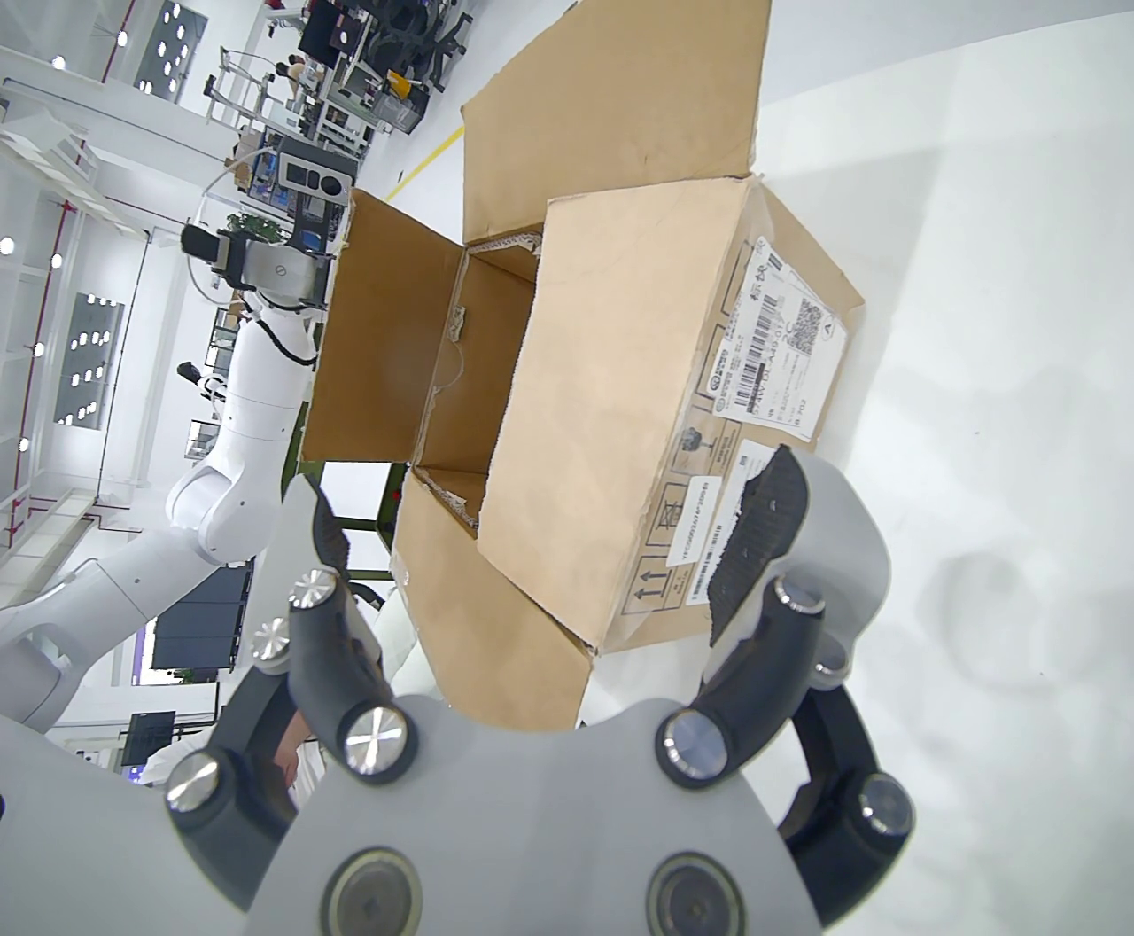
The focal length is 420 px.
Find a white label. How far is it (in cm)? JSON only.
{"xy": [691, 534], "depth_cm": 22.1}
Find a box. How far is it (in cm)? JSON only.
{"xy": [564, 515], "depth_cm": 23.3}
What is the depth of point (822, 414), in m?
0.27
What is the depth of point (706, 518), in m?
0.22
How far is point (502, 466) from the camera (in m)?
0.28
